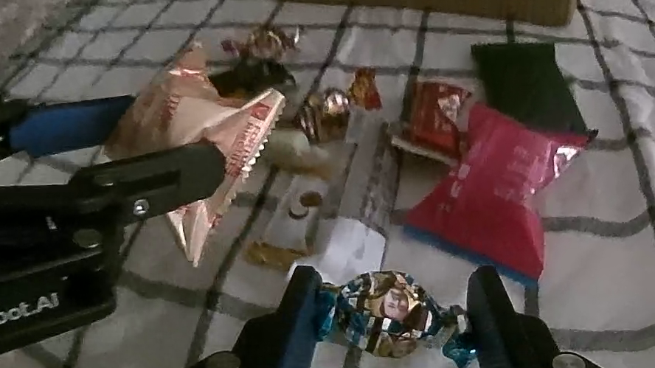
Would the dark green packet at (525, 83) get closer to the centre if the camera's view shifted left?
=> no
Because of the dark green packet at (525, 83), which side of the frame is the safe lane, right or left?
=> left
